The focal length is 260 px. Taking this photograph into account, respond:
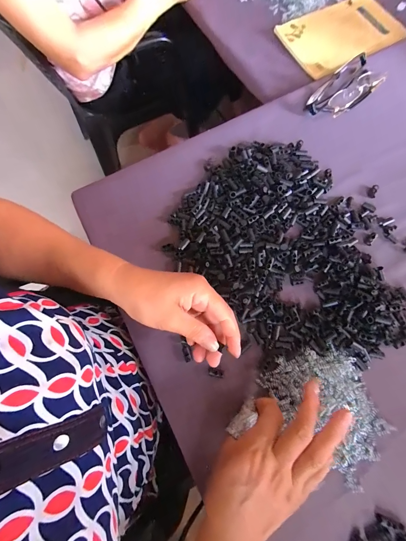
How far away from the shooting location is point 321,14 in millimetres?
498

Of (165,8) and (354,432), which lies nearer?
(354,432)

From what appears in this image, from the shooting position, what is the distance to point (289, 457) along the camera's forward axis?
23.0cm

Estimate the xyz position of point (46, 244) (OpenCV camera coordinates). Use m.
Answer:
(-0.170, -0.029, 0.281)

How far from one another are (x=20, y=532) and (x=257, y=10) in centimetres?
79.2

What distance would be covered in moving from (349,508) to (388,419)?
0.106 meters

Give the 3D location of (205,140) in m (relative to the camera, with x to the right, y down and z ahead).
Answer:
(0.005, -0.201, 0.400)

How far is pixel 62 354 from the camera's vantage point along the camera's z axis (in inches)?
8.23

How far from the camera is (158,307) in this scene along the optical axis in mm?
240

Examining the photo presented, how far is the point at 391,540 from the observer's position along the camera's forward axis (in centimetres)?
26.9

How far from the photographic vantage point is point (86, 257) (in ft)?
0.877

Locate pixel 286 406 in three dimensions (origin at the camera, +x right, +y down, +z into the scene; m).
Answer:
(0.097, 0.158, 0.299)

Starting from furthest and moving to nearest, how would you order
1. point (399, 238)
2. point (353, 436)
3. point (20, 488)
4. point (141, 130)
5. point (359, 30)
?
point (141, 130)
point (359, 30)
point (399, 238)
point (353, 436)
point (20, 488)

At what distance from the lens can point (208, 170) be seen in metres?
0.385

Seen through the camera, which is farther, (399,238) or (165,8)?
(165,8)

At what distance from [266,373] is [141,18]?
2.207ft

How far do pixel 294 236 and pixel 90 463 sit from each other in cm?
33.3

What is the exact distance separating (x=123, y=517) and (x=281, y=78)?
0.677m

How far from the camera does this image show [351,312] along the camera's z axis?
31.9 cm

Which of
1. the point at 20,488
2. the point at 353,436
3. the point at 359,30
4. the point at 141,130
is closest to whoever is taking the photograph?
the point at 20,488

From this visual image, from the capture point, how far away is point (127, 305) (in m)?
0.249

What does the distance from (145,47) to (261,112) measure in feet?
1.108

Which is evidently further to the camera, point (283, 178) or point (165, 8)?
point (165, 8)
